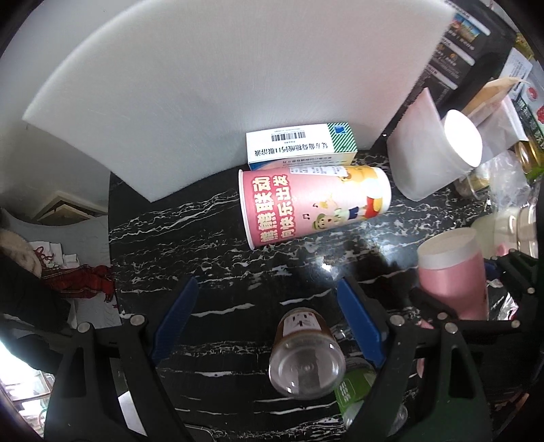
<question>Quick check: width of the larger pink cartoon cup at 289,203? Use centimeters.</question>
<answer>6.9 cm.</answer>
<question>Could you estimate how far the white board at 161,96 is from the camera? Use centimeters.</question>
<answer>13.7 cm.</answer>
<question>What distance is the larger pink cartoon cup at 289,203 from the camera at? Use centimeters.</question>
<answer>19.8 cm.</answer>
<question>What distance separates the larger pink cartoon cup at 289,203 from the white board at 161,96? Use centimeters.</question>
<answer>15.4 cm.</answer>
